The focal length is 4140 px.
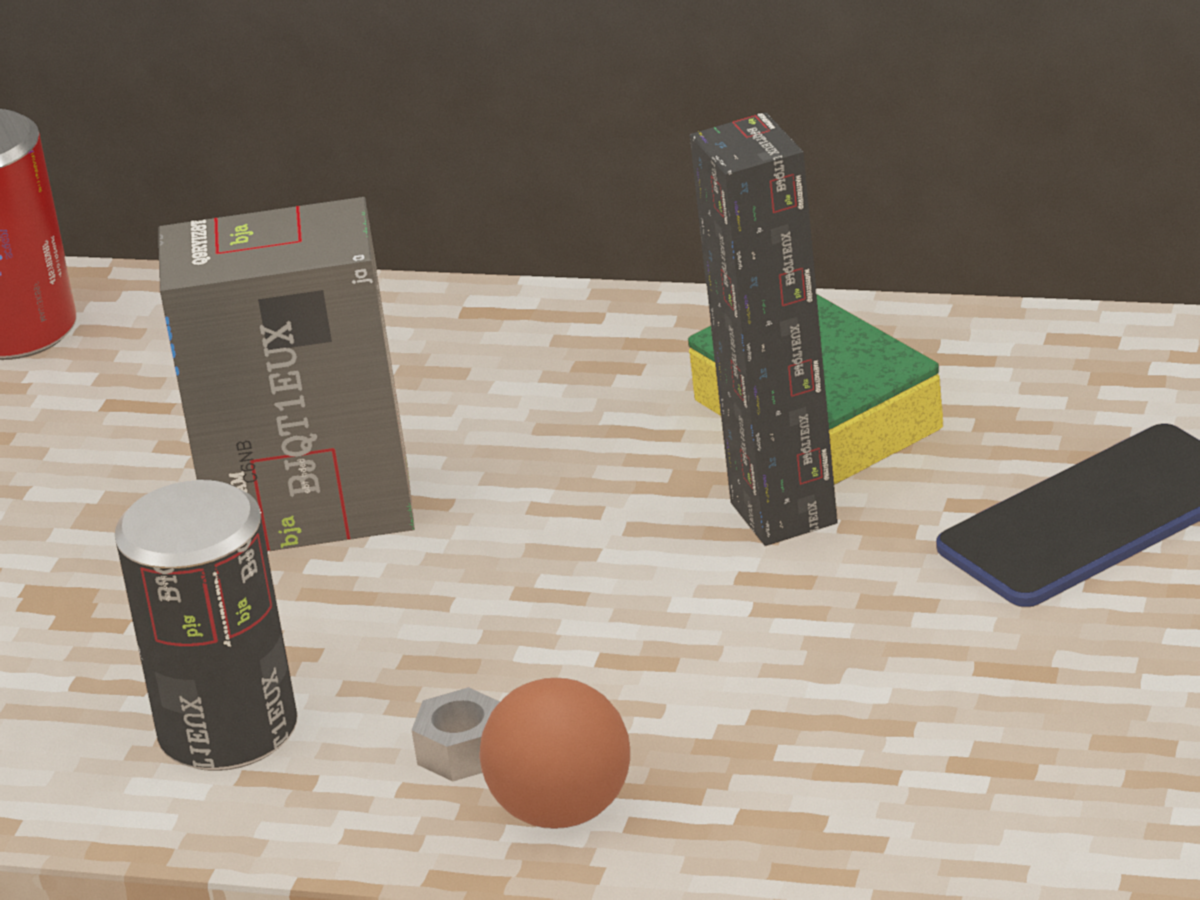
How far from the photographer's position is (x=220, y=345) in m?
1.977

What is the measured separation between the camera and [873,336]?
81.75 inches

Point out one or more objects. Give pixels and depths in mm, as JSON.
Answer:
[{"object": "nut", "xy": [452, 733], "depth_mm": 1870}, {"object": "can", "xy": [207, 624], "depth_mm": 1850}]

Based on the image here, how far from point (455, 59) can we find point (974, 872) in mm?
769

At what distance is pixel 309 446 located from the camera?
2.013 metres

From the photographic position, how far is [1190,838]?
5.854ft

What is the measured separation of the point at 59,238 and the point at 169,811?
44.7cm

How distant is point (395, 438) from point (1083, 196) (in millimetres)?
506

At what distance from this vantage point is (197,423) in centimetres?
200.0

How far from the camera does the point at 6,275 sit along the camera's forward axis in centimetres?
219.2

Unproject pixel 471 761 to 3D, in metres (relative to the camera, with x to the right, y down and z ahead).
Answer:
(-0.058, 0.141, 1.871)

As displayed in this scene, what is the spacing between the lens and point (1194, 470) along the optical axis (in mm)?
2002

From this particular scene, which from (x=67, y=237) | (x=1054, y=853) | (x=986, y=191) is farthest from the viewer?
(x=67, y=237)

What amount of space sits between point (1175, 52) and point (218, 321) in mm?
598

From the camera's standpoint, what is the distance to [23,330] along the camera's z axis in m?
2.212

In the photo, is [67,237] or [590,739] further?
[67,237]

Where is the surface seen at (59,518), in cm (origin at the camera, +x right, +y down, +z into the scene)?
(-27.3, 3.5, 209.0)
